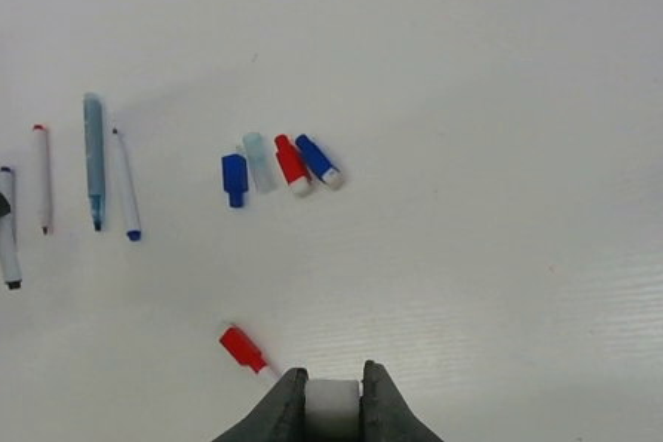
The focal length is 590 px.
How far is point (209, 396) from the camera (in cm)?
37.4
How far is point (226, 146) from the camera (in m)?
0.39
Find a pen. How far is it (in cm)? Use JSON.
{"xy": [92, 103], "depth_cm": 43.4}
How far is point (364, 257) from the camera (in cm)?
34.6
